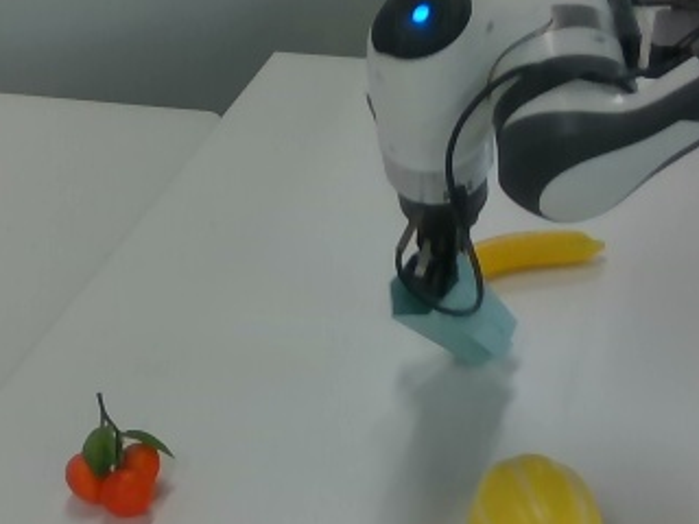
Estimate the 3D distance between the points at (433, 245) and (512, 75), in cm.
21.6
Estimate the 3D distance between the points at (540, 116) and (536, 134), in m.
0.013
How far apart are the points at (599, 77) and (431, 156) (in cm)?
14.1
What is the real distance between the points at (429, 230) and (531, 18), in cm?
22.5
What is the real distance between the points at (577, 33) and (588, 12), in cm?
2.4
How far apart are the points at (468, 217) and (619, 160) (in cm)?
21.4
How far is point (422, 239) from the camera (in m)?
1.119
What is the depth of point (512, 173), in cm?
91.3
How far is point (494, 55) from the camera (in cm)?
93.3
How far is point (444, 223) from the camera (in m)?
1.089
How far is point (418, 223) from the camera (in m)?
1.102
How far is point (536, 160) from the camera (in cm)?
89.6
